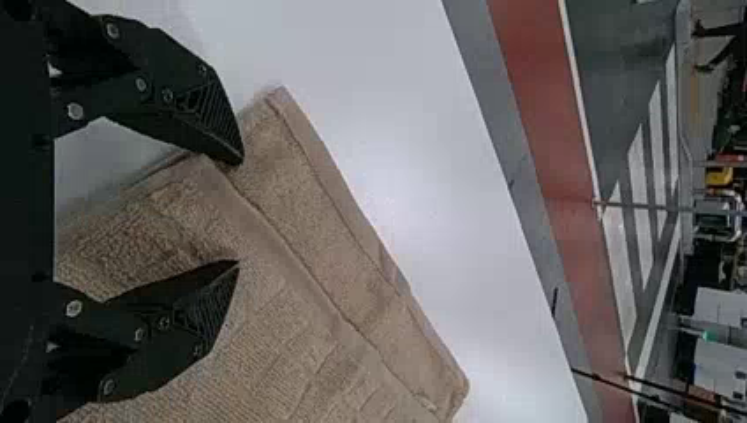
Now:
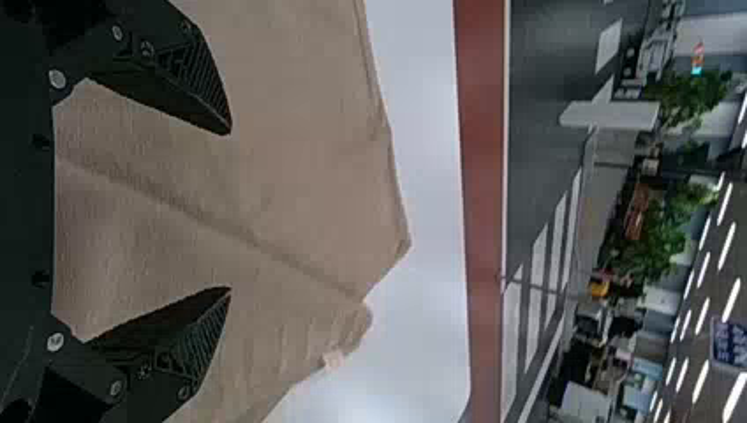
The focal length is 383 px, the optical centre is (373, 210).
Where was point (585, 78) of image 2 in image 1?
out of view
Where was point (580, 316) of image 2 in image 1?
[701, 214]
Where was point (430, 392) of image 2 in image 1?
out of view
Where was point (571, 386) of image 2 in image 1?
[702, 292]
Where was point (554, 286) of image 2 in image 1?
[661, 190]
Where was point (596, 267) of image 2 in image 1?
[711, 153]
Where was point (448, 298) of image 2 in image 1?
[533, 355]
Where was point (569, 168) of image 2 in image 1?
[659, 50]
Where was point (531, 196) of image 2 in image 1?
[614, 101]
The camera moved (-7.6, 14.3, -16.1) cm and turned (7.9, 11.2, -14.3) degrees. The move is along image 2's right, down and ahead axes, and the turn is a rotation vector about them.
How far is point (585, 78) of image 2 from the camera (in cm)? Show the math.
Match in image 1: out of view, so can't triangulate
Depth by eye ≈ 512.7 cm
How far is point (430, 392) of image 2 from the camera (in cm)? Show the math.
Match in image 1: out of view, so can't triangulate
Depth by eye ≈ 66.9 cm
